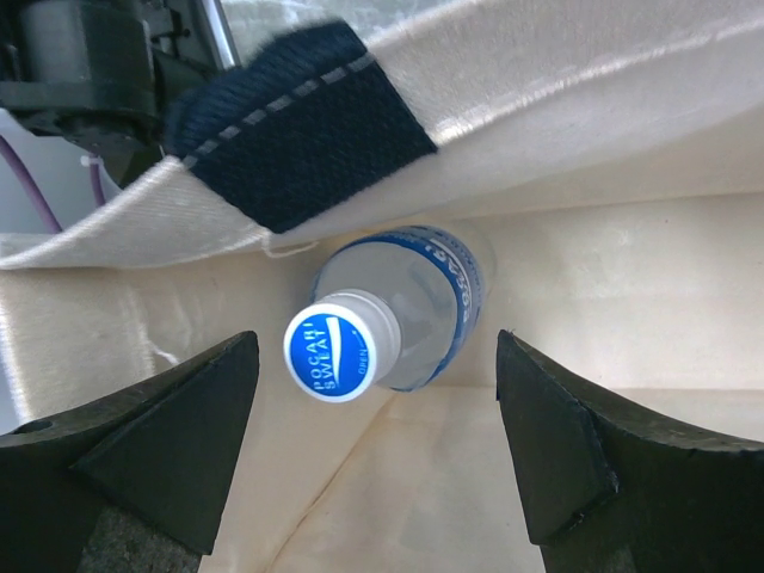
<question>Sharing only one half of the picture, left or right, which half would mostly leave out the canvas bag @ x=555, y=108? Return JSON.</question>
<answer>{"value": "left"}</answer>
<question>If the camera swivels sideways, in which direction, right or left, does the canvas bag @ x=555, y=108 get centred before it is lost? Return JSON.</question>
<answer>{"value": "right"}</answer>
